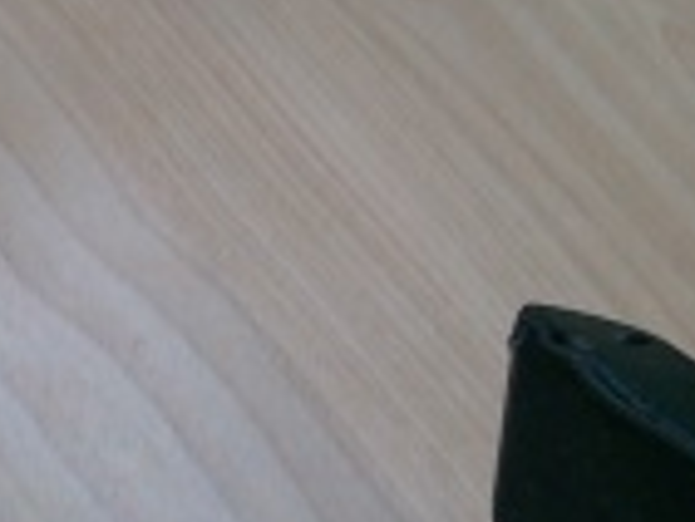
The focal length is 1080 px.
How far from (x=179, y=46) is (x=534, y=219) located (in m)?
0.08

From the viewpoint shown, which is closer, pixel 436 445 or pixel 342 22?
pixel 436 445

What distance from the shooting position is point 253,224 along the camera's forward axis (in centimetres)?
20.9

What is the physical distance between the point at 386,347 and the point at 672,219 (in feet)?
0.28

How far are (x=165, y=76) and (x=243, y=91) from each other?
0.67 inches

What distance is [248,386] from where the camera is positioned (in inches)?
7.52

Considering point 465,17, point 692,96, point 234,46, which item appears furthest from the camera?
point 692,96

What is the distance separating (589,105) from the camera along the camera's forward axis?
0.27 meters

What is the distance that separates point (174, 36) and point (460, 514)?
110 millimetres

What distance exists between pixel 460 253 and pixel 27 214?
89 millimetres

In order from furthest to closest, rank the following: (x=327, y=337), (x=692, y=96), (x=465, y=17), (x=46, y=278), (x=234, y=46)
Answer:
1. (x=692, y=96)
2. (x=465, y=17)
3. (x=234, y=46)
4. (x=327, y=337)
5. (x=46, y=278)

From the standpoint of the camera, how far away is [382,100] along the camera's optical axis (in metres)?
0.24

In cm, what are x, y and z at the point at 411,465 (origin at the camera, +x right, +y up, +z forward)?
(1.1, -3.7, 19.8)

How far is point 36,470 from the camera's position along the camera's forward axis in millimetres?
166

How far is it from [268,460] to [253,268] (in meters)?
0.04

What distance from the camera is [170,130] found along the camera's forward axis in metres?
0.21

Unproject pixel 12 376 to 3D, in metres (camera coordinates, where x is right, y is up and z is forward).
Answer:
(-0.055, -0.019, 0.171)

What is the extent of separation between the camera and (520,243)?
9.31 inches

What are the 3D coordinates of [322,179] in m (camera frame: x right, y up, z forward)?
(-0.006, 0.016, 0.222)

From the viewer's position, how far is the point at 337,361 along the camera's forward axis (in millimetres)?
202

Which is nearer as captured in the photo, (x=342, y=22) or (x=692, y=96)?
(x=342, y=22)

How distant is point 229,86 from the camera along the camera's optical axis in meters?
0.22

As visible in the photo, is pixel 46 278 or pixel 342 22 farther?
pixel 342 22
